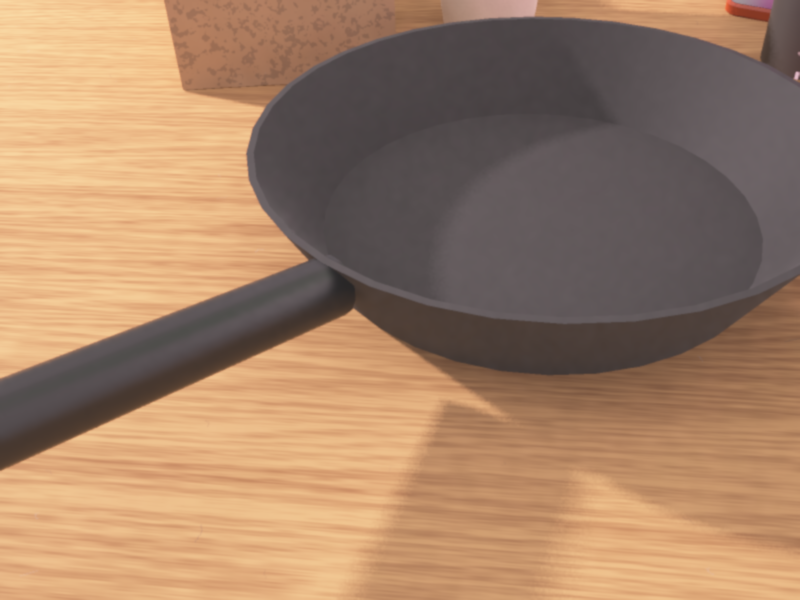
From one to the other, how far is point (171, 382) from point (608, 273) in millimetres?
179

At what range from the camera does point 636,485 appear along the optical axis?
26.4cm

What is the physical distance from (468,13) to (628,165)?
0.18 meters

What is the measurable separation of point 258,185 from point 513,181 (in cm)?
12.8

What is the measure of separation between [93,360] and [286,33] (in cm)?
29.3

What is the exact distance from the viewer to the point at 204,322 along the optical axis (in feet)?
0.82

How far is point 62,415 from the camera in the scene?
0.719ft

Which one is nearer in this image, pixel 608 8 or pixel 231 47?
pixel 231 47

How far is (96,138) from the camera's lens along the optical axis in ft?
1.48

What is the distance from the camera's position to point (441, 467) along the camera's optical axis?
0.27 m

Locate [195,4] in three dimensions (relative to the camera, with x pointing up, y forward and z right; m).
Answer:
(0.158, 0.459, -0.109)

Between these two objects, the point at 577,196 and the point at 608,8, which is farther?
the point at 608,8

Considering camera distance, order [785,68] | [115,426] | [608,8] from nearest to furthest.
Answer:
[115,426] → [785,68] → [608,8]

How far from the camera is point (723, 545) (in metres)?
0.25

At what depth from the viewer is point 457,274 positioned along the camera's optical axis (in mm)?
342

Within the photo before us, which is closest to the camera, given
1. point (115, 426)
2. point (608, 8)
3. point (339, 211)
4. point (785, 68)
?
point (115, 426)

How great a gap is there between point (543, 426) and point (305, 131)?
181mm

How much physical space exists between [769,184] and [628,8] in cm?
24.1

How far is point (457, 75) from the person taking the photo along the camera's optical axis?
439 millimetres

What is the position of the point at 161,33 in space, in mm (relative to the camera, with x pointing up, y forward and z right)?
(173, 557, -155)

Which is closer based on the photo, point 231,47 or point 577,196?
point 577,196

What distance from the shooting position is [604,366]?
0.29 meters

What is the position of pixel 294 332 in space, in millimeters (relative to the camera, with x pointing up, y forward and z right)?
(-10, 272, -34)
